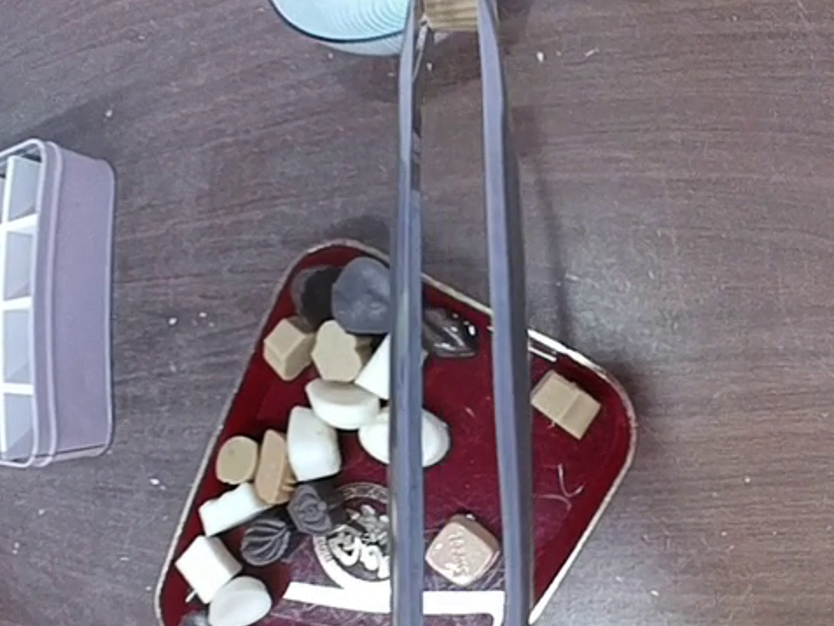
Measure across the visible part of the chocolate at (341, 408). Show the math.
Physical size ≈ 1.8 cm
Edge pixels: (339, 429), (345, 385)
Apparent size = sqrt((345 - 339)^2 + (429 - 385)^2) = 44 px
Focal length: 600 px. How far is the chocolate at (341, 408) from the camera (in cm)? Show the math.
Distance from the camera = focal length * physical size / apparent size = 600 * 1.8 / 44 = 24.5 cm
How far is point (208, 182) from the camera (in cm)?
29.0
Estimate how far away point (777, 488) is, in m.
0.22
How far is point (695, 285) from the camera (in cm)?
23.1
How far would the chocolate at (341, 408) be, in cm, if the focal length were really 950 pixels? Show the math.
Distance from the camera = focal length * physical size / apparent size = 950 * 1.8 / 44 = 38.9 cm
